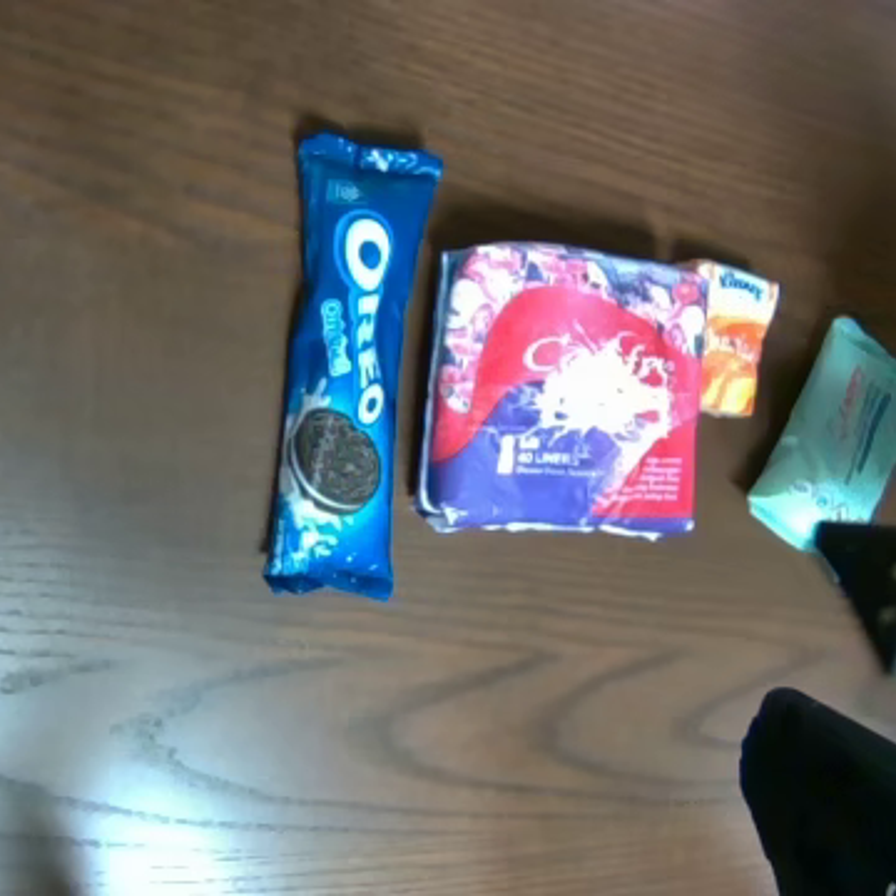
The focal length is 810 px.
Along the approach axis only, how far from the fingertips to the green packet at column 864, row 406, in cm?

The green packet at column 864, row 406 is 33.2 centimetres ahead.

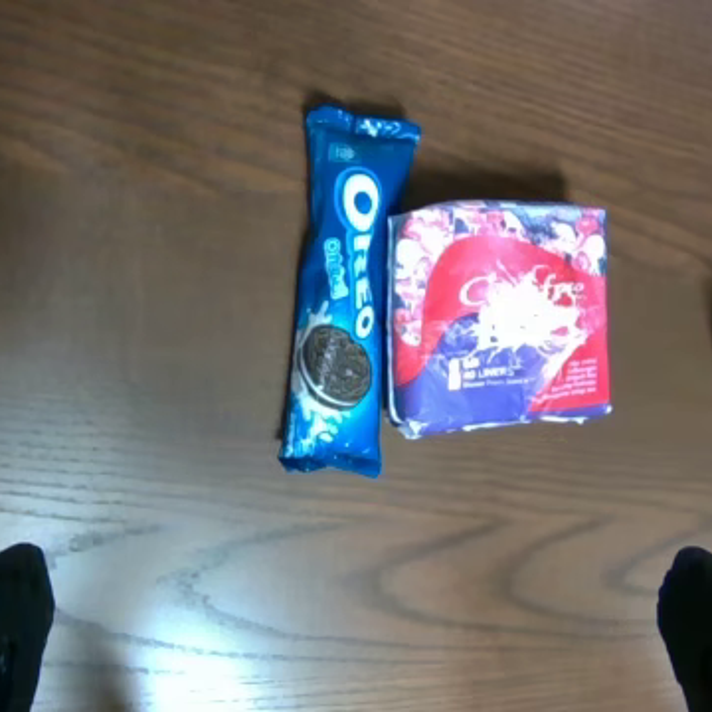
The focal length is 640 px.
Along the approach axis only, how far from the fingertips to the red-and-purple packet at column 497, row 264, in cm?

The red-and-purple packet at column 497, row 264 is 25.4 centimetres ahead.

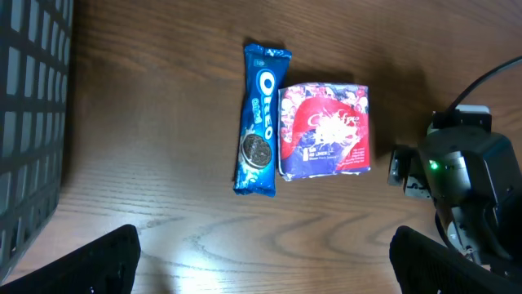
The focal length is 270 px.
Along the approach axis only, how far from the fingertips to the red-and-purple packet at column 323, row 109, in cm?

The red-and-purple packet at column 323, row 109 is 25.4 centimetres ahead.

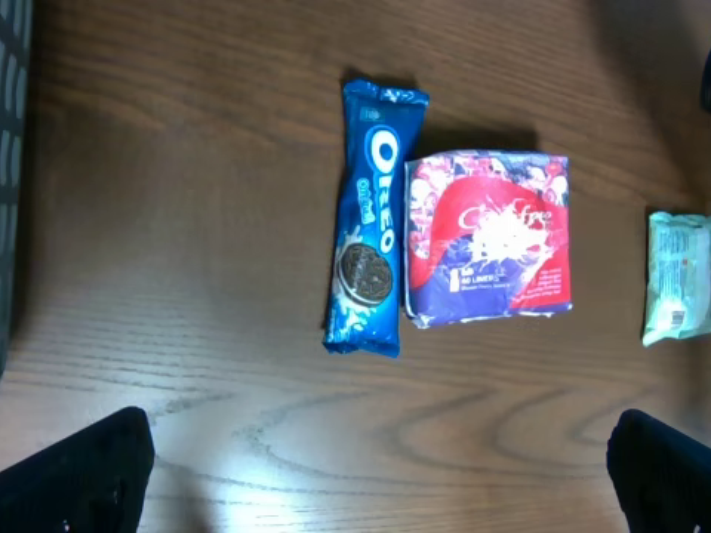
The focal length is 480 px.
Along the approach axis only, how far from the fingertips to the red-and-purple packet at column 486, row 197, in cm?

The red-and-purple packet at column 486, row 197 is 25.4 centimetres ahead.

